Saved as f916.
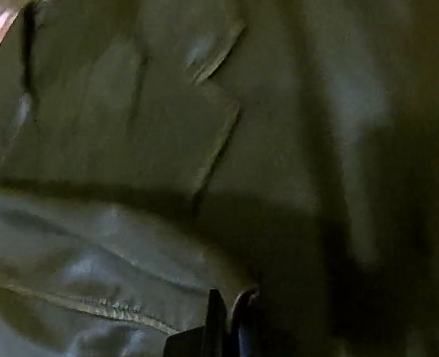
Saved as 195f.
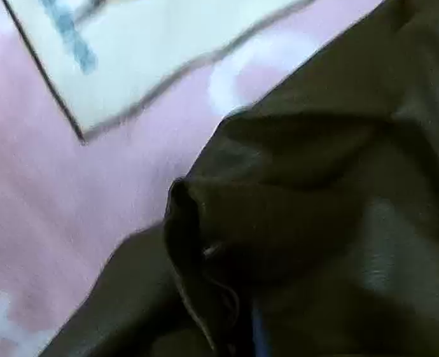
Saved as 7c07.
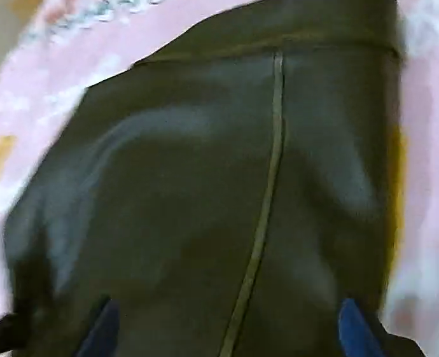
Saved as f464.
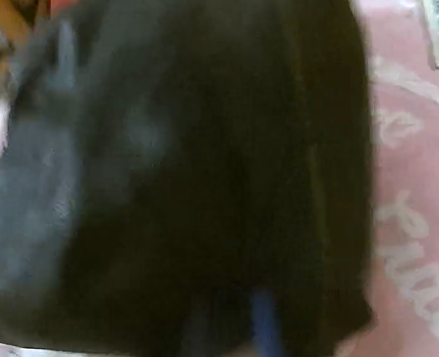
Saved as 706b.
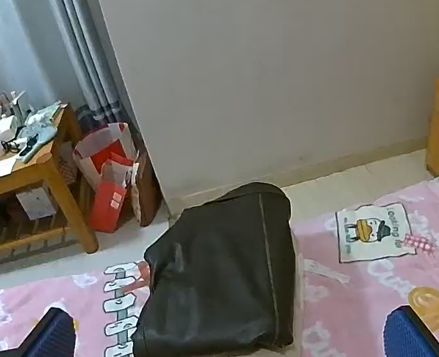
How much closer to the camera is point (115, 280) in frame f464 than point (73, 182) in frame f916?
126 mm

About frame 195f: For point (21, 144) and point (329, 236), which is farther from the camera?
point (21, 144)

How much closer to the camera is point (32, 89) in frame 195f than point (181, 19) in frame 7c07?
207 mm

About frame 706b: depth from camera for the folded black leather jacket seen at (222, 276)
about 640 mm

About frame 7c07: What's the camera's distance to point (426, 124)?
about 195 mm

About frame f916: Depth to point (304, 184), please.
about 204 mm

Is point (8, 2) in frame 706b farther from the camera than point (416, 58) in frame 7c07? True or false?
true

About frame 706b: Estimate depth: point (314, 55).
about 1445 mm

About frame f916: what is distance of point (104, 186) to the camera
about 270 mm

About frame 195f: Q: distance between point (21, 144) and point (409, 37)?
about 209 mm

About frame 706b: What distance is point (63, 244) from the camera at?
about 1732 mm

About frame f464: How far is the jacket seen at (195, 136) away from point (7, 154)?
about 141 mm

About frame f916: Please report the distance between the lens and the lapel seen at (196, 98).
about 250 mm

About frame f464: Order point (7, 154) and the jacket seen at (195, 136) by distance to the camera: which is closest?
the jacket seen at (195, 136)

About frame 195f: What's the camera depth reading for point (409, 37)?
about 177 mm

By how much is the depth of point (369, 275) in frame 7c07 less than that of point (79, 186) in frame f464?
24 mm

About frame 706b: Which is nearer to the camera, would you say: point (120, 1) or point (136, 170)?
point (120, 1)

